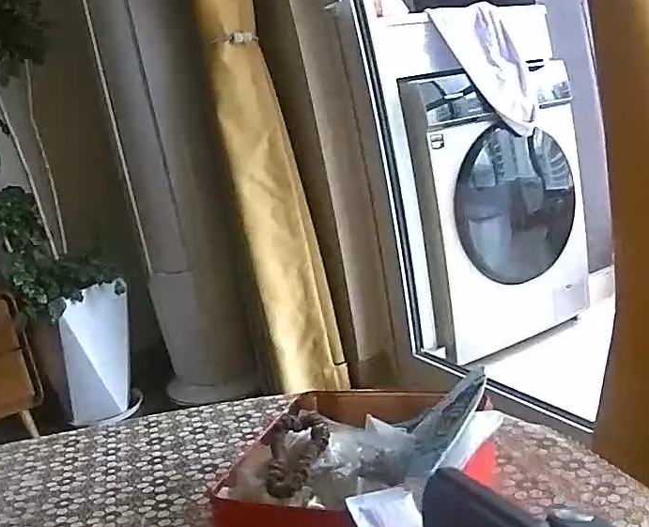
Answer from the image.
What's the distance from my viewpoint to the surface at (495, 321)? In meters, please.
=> 1.983 meters.
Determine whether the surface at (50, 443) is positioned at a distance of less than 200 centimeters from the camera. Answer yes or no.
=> Yes.
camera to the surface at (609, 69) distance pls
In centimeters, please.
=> 74.4 centimeters.
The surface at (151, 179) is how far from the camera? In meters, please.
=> 1.772 meters.
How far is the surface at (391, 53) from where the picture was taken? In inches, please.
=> 68.4 inches.
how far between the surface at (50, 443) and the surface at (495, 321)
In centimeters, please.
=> 148.6 centimeters.
